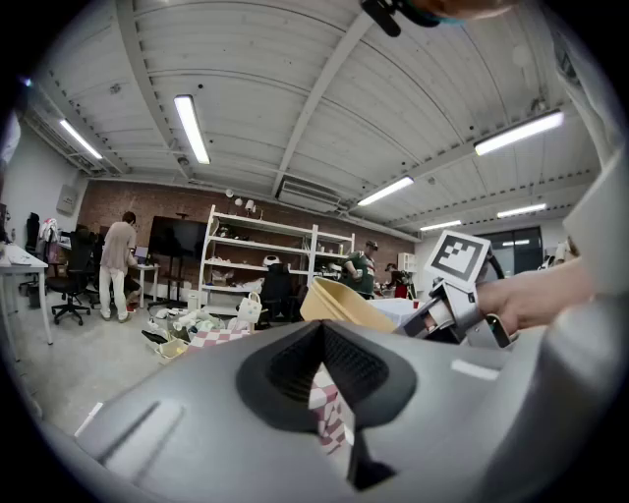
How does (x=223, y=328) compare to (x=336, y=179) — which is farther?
(x=336, y=179)

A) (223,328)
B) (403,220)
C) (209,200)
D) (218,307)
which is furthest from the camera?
(403,220)

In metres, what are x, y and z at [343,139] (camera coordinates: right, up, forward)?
(0.365, 1.530, 1.756)

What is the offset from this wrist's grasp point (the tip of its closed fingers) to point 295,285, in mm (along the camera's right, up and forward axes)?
(-490, -727, 3122)

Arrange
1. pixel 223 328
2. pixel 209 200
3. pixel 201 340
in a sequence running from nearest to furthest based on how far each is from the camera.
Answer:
pixel 201 340
pixel 223 328
pixel 209 200

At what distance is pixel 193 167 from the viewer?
2310 millimetres

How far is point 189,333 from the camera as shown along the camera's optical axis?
3.327 feet

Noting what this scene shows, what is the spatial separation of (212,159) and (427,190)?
4.247 meters

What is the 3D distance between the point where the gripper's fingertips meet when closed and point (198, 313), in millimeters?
1622

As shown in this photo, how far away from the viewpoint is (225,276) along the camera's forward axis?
90.18 inches

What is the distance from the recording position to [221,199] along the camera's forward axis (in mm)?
2818

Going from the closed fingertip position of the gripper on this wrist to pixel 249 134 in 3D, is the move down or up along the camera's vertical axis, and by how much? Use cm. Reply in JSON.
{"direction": "up", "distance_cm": 170.7}

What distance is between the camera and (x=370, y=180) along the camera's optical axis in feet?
8.520

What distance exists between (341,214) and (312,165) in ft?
5.272

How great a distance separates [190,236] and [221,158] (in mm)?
1497

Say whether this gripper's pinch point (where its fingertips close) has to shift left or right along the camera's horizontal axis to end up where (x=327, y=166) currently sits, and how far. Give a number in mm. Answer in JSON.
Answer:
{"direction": "right", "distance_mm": 178}

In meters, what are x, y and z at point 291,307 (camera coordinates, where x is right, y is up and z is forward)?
(-0.370, -0.835, 2.051)

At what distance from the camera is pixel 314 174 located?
261.7 centimetres

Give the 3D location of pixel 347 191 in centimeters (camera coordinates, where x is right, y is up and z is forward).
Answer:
(66.1, 129.5, 306.3)

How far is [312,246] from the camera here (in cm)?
283.7

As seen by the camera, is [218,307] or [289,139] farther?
[218,307]

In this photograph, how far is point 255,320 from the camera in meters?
0.563

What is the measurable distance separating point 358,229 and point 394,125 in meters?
2.963

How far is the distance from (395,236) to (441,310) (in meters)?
5.391

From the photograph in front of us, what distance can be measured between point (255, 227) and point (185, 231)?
1.351 meters

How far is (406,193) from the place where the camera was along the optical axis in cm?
279.7

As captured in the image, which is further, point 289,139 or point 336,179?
point 336,179
